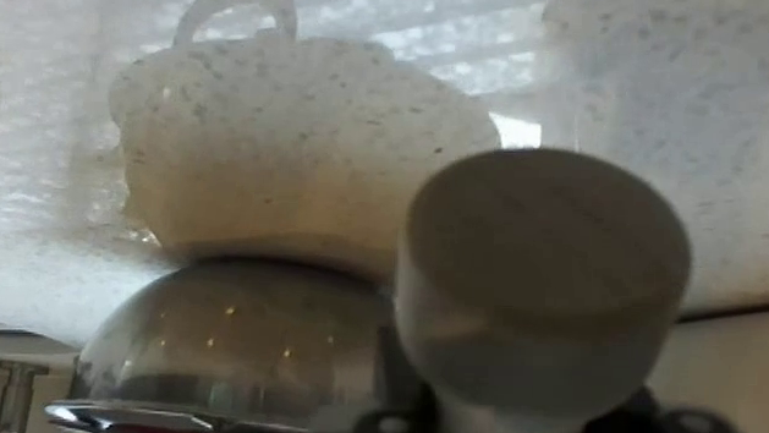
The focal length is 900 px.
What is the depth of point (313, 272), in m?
0.40
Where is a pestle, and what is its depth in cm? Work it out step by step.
Pixel: (545, 259)
Opposite edges: (398, 331), (644, 382)
Size in the image = √((644 - 398)² + (382 - 331)²) = 251 px
True size ≈ 3.4 cm
Distance = focal length · true size / size in the image = 900 · 3.4 / 251 = 12.2 cm
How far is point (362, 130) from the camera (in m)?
0.25
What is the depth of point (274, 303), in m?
0.38
